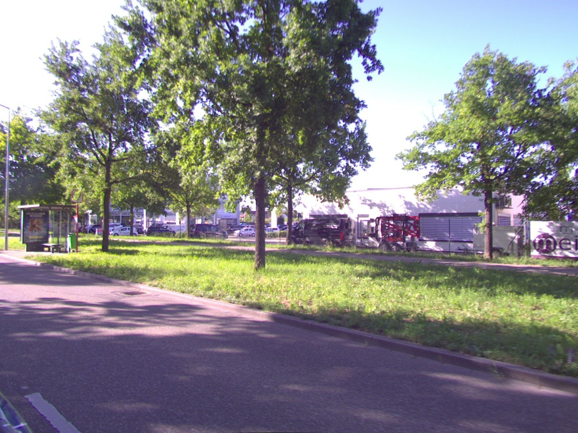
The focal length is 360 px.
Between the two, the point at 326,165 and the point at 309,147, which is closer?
the point at 309,147

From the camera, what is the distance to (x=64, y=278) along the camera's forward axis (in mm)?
10394

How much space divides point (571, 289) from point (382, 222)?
17.4m

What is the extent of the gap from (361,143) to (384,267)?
1314 centimetres

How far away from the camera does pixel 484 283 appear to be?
9024 millimetres

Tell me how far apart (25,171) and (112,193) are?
1018 centimetres

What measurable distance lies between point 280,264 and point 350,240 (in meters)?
12.5

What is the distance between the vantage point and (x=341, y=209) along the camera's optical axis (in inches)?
1075

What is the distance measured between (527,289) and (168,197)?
13993 millimetres

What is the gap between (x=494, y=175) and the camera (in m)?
15.3

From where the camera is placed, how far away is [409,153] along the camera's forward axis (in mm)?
16841

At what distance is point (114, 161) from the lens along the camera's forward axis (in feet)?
58.3

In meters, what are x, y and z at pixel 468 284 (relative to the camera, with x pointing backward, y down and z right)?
(-8.55, 1.54, 4.17)

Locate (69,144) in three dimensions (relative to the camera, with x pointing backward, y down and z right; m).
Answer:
(-14.11, -2.80, -8.77)

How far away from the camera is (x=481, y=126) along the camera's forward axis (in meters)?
14.5

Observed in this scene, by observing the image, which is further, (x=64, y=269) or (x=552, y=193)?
(x=552, y=193)

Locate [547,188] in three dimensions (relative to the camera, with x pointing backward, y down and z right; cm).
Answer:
(-1849, -138, 1291)

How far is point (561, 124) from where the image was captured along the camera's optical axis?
1416 cm

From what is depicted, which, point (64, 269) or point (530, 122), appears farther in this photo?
point (530, 122)

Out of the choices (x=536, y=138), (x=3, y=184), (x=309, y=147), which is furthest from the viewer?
(x=3, y=184)

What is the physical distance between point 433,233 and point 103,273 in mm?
21585

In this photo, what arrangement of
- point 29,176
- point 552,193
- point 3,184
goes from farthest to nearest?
point 29,176 → point 3,184 → point 552,193

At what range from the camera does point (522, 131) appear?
1465cm
